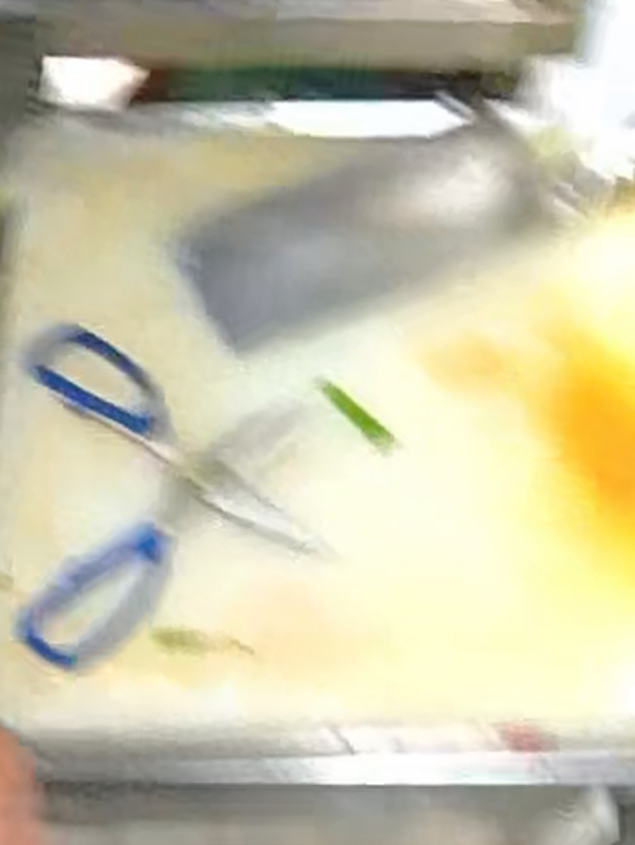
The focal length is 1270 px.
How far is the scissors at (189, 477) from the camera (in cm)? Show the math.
Edges: (77, 324), (77, 671)
Real size across the view ~ 16.5 cm
Size in the image = 671 - 324 = 347 px
Depth = focal length * real size / size in the image = 1270 * 16.5 / 347 = 60.4 cm
